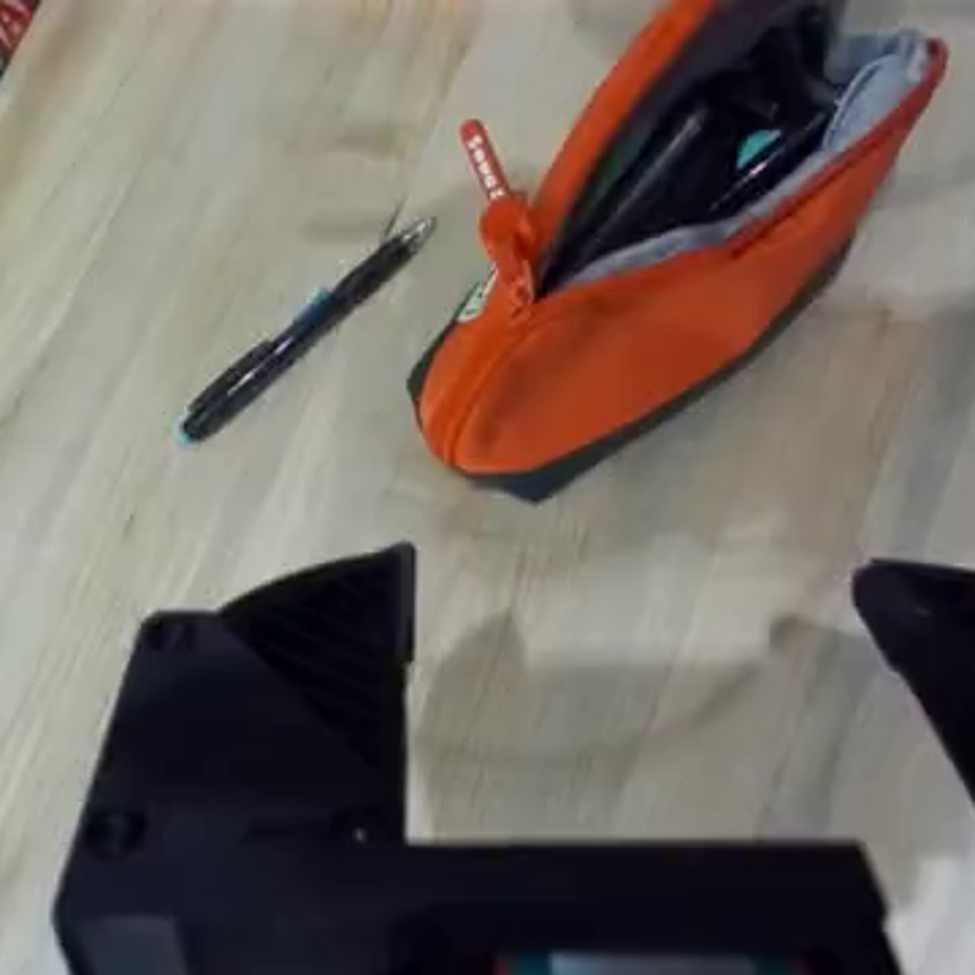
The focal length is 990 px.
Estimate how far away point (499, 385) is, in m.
0.334
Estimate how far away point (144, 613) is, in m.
0.427
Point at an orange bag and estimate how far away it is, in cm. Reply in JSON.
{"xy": [575, 356], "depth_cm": 33.1}
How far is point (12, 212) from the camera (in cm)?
49.7
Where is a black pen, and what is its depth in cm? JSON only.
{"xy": [264, 364], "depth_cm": 43.4}
